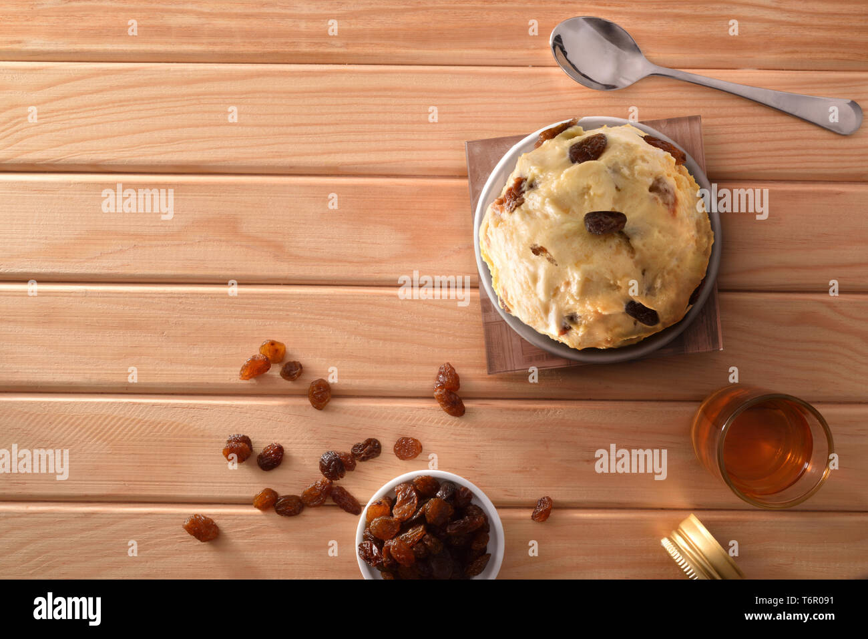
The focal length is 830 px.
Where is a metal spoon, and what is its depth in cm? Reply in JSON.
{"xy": [627, 65], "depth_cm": 37.7}
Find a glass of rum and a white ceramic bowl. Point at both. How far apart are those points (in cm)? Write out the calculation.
Glass of rum: pixel (764, 445), depth: about 35.0 cm
White ceramic bowl: pixel (547, 341), depth: about 35.2 cm
Offset in the image plane: about 10.2 cm
Depth offset = 35.2 - 35.0 = 0.2 cm
Distance = sqrt(offset in the image plane^2 + depth offset^2) = sqrt(10.2^2 + 0.2^2) = 10.2 cm
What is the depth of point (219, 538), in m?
0.371
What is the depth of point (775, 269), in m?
0.373
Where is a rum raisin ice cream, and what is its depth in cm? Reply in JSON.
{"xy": [597, 237], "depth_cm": 31.7}
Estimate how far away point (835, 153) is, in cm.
37.8
